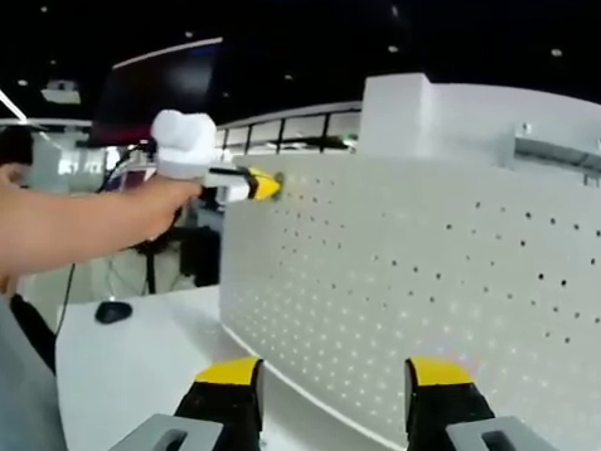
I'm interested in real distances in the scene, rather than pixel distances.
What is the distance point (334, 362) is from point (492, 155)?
262.5cm

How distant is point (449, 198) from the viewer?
23.0cm

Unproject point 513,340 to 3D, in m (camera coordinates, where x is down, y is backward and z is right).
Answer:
(0.109, -0.174, 0.197)

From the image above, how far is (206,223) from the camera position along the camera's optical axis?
293.2 cm

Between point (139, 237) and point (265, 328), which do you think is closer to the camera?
point (139, 237)

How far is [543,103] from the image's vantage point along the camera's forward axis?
156.3 centimetres

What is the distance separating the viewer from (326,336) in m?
0.34

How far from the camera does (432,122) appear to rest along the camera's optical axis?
246.4 cm

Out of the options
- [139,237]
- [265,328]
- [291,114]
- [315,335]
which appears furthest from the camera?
[291,114]

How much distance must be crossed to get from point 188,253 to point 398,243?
2838mm

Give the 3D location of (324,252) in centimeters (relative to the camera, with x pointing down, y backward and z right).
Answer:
(3.5, -34.2, 3.1)

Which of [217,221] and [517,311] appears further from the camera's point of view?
[217,221]

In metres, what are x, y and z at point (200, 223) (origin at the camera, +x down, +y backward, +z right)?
(-0.029, -2.982, -1.167)

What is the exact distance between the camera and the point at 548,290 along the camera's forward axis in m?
0.15

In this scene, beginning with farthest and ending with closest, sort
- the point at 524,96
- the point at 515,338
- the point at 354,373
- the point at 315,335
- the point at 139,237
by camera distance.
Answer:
1. the point at 524,96
2. the point at 315,335
3. the point at 354,373
4. the point at 139,237
5. the point at 515,338

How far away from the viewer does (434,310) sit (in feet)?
0.78

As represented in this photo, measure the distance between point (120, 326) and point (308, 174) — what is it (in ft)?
1.66

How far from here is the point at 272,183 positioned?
0.38 metres

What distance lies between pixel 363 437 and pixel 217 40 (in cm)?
100.1

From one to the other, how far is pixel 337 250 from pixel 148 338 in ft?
1.41

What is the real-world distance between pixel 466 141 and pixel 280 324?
266.7 cm

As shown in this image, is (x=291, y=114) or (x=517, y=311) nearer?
(x=517, y=311)

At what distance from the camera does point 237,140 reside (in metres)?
5.19
